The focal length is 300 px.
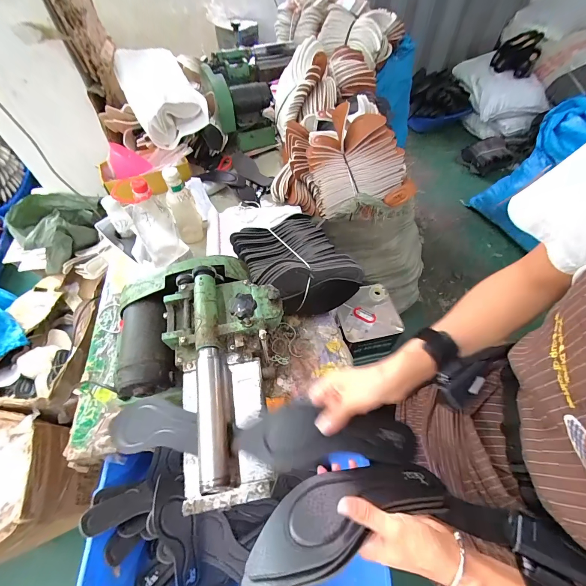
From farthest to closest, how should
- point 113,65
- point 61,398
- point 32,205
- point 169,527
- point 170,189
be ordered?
point 32,205, point 113,65, point 61,398, point 170,189, point 169,527

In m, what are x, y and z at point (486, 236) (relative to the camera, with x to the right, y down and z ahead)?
(1.146, -0.334, 1.771)

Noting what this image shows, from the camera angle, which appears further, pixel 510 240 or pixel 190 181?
pixel 510 240

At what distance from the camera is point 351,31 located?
1100 millimetres

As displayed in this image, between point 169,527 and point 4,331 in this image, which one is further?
point 4,331

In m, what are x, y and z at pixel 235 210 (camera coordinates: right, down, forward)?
(-0.187, -0.267, 0.969)

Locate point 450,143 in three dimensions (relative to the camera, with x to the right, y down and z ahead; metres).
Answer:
(1.165, -1.105, 2.212)

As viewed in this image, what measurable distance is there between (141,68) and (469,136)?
2.271 metres

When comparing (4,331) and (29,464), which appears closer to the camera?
(29,464)

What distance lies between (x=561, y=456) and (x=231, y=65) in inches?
52.74

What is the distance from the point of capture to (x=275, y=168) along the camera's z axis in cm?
115.4

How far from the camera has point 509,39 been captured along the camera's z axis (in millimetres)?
1963

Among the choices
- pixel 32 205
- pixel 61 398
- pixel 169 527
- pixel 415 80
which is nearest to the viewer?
pixel 169 527

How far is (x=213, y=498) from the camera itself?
1.245ft

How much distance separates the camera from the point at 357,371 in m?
0.380

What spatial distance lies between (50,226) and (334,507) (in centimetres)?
120.9

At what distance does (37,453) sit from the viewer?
0.846 m

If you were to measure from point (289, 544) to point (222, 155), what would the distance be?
3.836ft

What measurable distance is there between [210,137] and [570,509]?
3.972ft

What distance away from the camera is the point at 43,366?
102.5 cm

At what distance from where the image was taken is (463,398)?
1.157ft

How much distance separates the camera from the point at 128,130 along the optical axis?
0.959 metres

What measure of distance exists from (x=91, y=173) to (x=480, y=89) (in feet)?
8.179
